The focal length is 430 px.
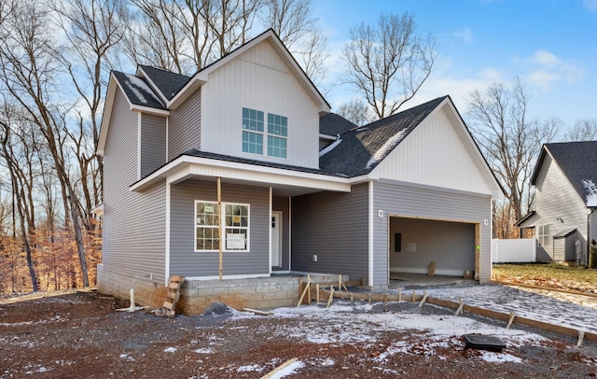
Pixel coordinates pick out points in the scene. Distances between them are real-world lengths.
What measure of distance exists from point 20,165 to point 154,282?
20.5m

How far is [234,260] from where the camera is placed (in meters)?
11.2

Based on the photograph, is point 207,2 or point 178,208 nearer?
point 178,208

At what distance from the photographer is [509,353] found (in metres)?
6.17

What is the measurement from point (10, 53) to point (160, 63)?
7445mm

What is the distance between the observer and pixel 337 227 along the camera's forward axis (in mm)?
12555

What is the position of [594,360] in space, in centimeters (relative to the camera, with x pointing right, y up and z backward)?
(411, -238, -595)

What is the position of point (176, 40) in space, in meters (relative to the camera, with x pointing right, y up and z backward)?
(-6.97, 8.52, -24.52)

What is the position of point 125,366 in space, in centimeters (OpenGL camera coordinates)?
(-235, -241, -583)

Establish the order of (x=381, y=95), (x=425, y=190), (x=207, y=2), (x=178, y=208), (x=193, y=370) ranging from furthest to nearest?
(x=381, y=95)
(x=207, y=2)
(x=425, y=190)
(x=178, y=208)
(x=193, y=370)

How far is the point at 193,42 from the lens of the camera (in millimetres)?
24422

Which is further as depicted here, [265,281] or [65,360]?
[265,281]

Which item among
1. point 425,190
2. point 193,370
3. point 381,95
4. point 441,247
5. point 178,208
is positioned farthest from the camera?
point 381,95

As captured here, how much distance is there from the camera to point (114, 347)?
6.90m

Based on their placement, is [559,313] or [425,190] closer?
[559,313]

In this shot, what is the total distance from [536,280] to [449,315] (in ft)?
27.2

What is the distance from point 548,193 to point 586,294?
1486cm

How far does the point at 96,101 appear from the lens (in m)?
23.7

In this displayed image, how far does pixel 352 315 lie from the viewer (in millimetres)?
9000

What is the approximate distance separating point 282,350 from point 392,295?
4.64 metres

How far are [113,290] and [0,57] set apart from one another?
1234cm

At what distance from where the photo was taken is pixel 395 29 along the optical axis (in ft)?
94.7

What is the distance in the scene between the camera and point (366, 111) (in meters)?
30.5
